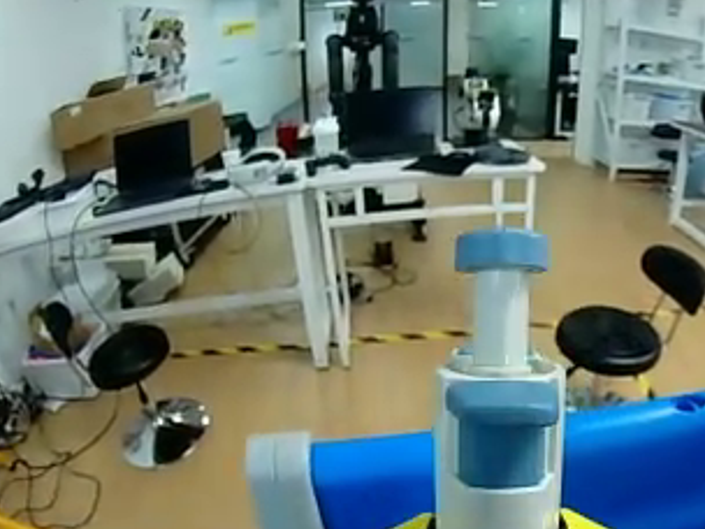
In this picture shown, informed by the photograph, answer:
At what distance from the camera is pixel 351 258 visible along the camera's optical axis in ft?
9.418

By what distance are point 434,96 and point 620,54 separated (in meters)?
2.735

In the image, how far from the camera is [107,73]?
3.218m

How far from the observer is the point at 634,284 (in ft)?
7.304

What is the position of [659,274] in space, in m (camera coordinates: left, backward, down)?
(-0.895, -1.248, 0.012)

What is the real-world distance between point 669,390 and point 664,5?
3.729 metres

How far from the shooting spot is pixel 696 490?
0.134m

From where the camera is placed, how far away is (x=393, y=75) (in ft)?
9.321

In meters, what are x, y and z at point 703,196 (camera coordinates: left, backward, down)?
(-2.804, -3.268, -0.664)

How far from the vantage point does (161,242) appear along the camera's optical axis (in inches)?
113.40

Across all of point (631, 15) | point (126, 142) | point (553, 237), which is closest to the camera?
point (126, 142)

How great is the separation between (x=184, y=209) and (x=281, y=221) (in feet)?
6.570

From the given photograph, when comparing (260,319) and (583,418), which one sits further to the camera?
(260,319)

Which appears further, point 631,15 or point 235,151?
point 631,15

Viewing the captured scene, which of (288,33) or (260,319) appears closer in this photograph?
(260,319)

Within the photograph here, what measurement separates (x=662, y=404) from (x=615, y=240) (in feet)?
9.827

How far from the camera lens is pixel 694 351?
1.654 m

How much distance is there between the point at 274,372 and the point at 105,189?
3.468ft

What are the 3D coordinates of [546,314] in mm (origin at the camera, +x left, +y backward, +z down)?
(-859, -2064, 217)

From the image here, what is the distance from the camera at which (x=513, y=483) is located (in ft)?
0.246

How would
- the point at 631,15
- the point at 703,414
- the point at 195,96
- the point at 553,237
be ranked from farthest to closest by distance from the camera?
the point at 195,96, the point at 631,15, the point at 553,237, the point at 703,414

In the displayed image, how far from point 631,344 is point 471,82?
46.55 inches

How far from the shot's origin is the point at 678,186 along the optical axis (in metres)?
2.762
